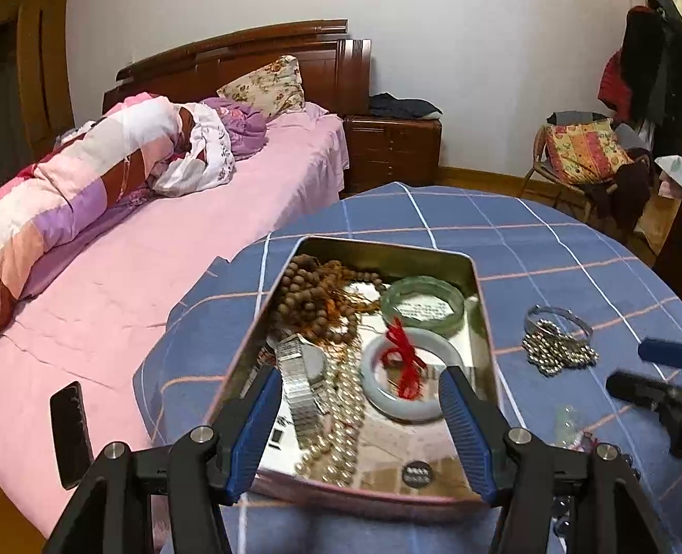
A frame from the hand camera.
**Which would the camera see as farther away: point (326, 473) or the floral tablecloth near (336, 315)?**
Not in frame.

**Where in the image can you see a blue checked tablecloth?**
(537, 254)

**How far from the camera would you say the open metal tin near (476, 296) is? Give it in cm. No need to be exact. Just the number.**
22

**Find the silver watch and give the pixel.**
(298, 377)

